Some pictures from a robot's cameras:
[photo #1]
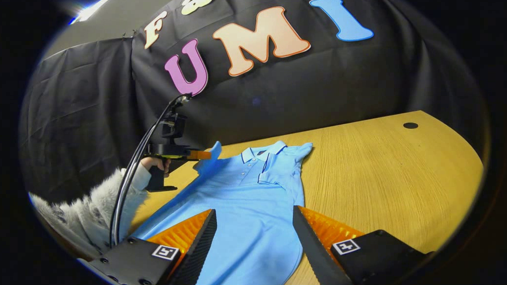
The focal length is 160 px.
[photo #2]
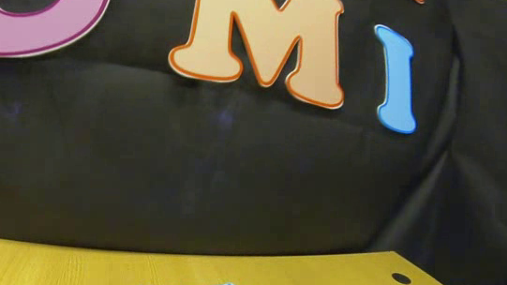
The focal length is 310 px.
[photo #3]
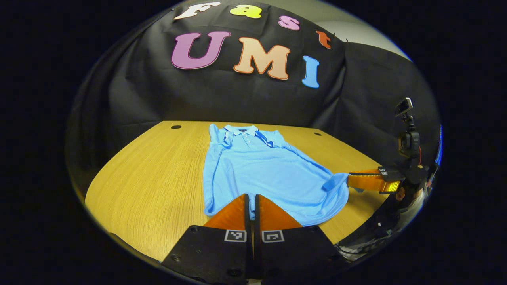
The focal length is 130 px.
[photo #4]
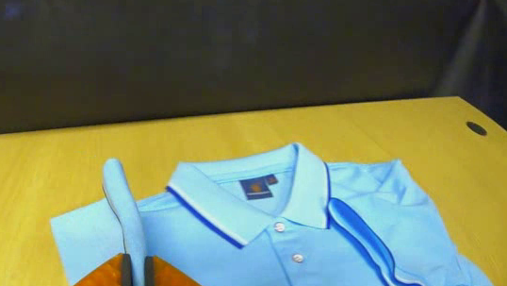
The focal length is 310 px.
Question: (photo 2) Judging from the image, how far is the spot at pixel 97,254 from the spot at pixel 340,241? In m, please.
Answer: 0.484 m

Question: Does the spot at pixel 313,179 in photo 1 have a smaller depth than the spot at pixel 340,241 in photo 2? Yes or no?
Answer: yes

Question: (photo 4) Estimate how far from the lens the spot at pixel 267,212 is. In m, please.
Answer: 0.258 m

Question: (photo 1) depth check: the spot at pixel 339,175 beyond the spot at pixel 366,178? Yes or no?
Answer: yes

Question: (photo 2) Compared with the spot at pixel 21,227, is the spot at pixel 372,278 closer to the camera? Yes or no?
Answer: no

